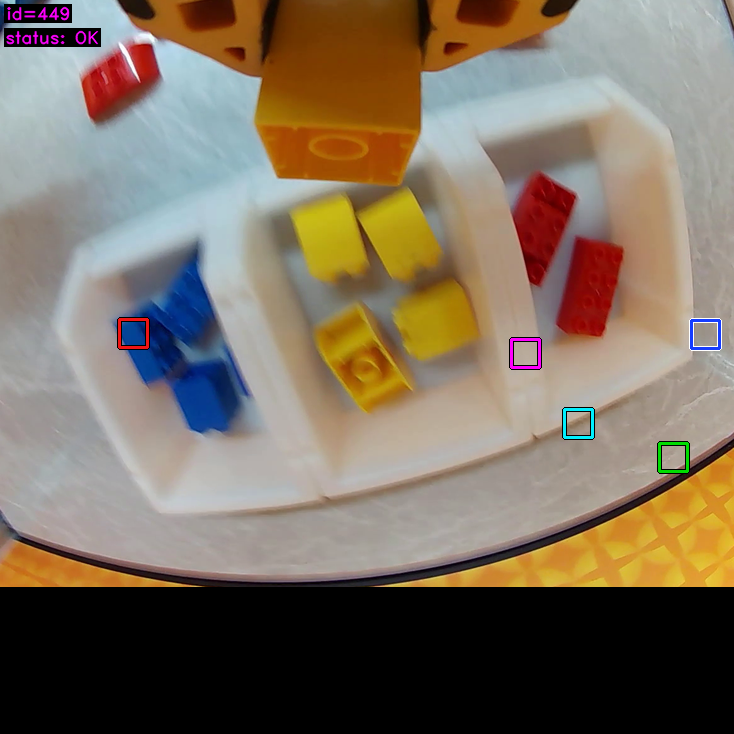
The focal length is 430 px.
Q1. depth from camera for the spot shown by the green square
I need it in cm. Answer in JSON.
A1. {"estimate_cm": 32.4}

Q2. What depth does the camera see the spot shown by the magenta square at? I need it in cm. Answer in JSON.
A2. {"estimate_cm": 19.7}

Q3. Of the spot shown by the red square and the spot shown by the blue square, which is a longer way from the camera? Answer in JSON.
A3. {"estimate": "spot shown by the blue square"}

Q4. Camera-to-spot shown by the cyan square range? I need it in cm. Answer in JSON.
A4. {"estimate_cm": 30.2}

